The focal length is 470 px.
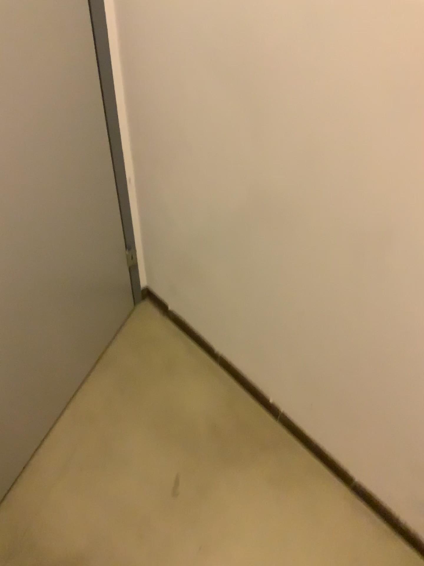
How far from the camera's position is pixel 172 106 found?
1.02 meters

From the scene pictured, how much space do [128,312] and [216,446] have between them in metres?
0.56

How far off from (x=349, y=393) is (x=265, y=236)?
404 mm

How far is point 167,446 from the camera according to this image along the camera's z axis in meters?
1.31

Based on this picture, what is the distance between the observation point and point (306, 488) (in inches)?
48.9

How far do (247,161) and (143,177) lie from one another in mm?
420

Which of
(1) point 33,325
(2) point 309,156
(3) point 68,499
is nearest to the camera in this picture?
(2) point 309,156

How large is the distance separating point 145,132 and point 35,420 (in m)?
0.80

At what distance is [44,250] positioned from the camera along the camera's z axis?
3.46 ft

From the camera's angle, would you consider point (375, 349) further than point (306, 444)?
No

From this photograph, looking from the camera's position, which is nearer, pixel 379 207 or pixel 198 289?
pixel 379 207

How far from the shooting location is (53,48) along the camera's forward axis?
0.89m

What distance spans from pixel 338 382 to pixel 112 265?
739 mm

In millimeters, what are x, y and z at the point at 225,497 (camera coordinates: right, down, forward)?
(37, 573, 1229)

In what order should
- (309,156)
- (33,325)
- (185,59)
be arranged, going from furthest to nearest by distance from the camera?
(33,325), (185,59), (309,156)

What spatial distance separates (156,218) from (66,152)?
0.37 m

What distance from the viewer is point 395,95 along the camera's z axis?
0.64 m

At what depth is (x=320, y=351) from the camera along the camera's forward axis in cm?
107

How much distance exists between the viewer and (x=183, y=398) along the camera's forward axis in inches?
55.9

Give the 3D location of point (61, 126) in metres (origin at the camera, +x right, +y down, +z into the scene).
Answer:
(-0.31, -0.31, 0.98)

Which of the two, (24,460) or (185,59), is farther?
(24,460)

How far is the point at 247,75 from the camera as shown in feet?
2.68

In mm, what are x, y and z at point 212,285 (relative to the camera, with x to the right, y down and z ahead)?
(2, 22, 1294)
